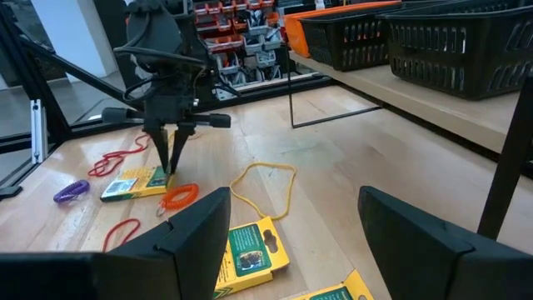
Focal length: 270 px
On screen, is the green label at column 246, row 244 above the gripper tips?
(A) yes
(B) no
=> (B)
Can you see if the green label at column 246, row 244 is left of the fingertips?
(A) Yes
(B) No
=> (A)
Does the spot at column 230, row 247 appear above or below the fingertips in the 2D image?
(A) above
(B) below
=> (B)
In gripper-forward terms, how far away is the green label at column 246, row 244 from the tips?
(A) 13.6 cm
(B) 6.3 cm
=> (A)
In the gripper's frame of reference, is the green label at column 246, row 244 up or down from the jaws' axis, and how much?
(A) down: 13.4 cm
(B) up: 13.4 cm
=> (A)
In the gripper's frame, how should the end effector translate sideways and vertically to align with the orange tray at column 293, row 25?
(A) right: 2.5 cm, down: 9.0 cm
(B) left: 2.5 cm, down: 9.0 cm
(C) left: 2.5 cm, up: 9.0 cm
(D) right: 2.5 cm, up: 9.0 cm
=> (D)
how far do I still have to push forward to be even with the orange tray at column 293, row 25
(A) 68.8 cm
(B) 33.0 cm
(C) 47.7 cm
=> (B)
